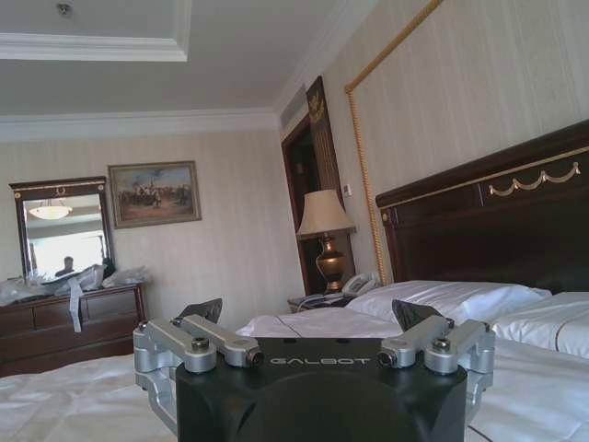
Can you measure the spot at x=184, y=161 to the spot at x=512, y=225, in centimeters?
roughly 302.4 cm
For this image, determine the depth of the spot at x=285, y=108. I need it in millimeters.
Close to 3697 mm.
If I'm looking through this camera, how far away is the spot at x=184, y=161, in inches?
Looks like 143.1 in.
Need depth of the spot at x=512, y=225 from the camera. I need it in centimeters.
Approximately 139.9 cm.
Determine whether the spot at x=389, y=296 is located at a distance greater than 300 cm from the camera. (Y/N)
N
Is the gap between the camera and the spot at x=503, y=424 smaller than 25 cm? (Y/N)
N
